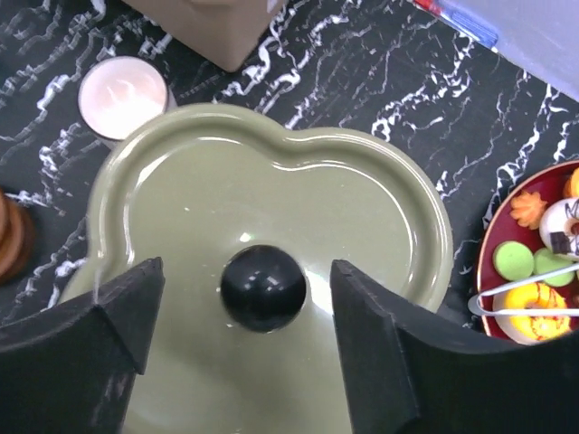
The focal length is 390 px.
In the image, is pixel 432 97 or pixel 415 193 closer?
pixel 415 193

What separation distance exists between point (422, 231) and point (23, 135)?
463 mm

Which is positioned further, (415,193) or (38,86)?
(38,86)

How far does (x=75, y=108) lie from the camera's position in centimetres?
45.4

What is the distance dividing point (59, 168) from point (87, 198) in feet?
0.165

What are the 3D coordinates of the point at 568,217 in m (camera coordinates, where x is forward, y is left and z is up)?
(0.431, -0.294, -0.001)

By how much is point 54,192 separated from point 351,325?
0.436 meters

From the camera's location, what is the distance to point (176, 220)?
20.0cm

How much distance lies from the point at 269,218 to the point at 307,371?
0.076 meters

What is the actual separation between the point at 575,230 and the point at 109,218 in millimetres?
457

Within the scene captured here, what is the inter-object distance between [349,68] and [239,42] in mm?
146

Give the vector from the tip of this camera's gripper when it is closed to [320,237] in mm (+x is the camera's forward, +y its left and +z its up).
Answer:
(50, -33, 9)

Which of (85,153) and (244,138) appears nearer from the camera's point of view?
(244,138)

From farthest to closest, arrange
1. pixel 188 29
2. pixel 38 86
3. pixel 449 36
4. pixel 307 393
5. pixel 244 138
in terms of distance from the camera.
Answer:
pixel 449 36
pixel 38 86
pixel 188 29
pixel 244 138
pixel 307 393

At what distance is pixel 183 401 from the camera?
0.182 m

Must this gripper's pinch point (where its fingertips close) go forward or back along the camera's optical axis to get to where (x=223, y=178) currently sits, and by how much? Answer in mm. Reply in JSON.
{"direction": "forward", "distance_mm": 56}

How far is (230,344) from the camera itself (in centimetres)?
19.0

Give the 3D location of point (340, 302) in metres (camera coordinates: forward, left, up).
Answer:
(0.127, -0.016, -0.027)

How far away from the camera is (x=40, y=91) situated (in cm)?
45.3

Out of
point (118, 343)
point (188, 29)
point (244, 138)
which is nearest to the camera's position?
point (118, 343)

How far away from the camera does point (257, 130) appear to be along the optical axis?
198 mm

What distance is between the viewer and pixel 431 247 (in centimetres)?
19.9

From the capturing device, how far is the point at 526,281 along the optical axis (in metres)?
0.412

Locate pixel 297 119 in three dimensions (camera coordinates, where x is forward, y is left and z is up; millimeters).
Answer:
(475, -8, 117)

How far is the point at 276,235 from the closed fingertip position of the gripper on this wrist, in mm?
54

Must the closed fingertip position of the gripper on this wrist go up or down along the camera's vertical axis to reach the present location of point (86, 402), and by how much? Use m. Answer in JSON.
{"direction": "down", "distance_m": 0.021}

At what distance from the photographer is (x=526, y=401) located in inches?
1.83
